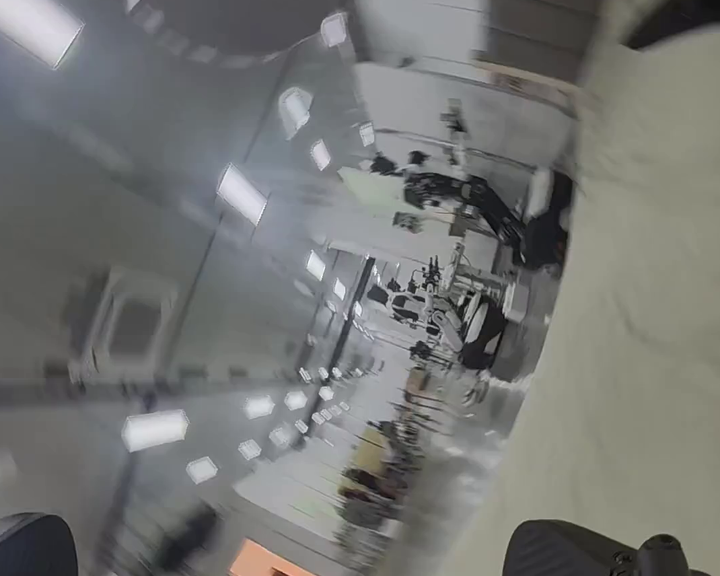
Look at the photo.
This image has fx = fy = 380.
Next: the spot at pixel (122,319) or the spot at pixel (142,248), which is closer to the camera?
The spot at pixel (122,319) is the nearer one.
Could you check which is nearer to the camera, the spot at pixel (457,252) or the spot at pixel (101,291)?
The nearer one is the spot at pixel (101,291).
what is distance of the spot at pixel (546,108) to the camera
In feet, please. Roughly is fine.
8 feet or so.
Estimate the camera's range to the spot at pixel (202,264). In feet, please. Roughly is fine.
23 feet or so.
Find the distance between the spot at pixel (208,563) and the camera. In feet, please. Roughly is fine.
The camera is 21 feet from the spot at pixel (208,563).
What's the as-the-crow-flies distance from the spot at pixel (208,563) to the spot at pixel (457,252) in feet? Roughly is fine.
Best guess: 26 feet.
